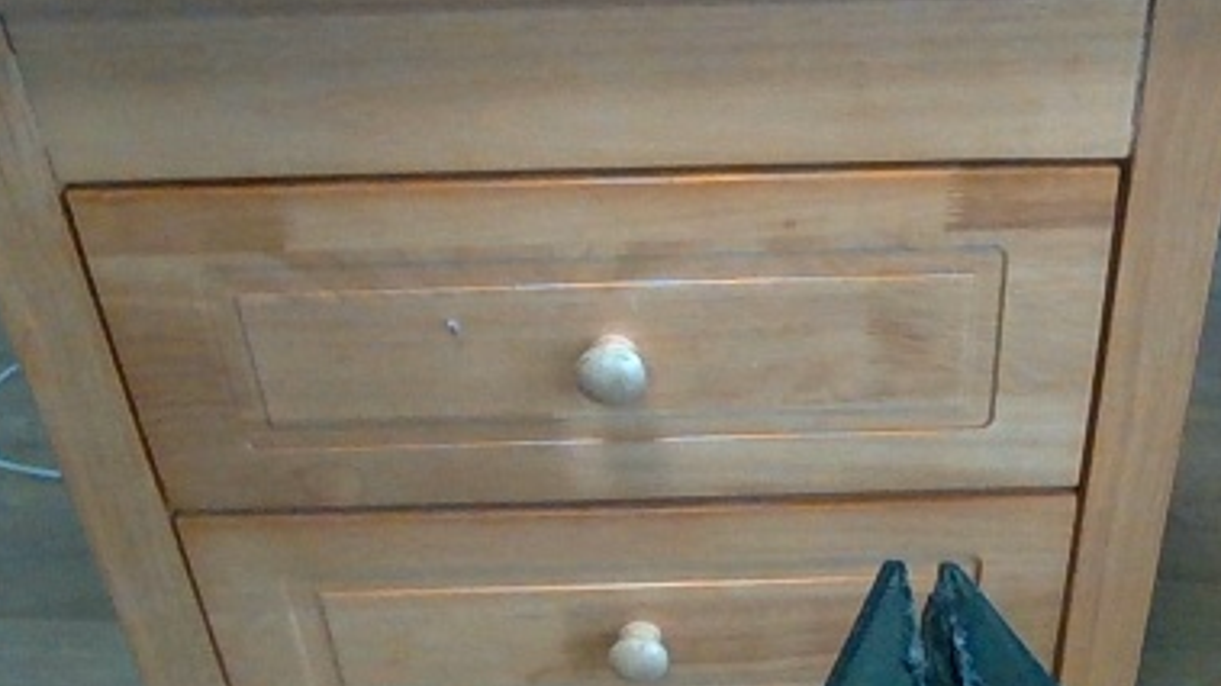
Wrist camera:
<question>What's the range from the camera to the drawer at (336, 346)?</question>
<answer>Approximately 0.473 metres</answer>
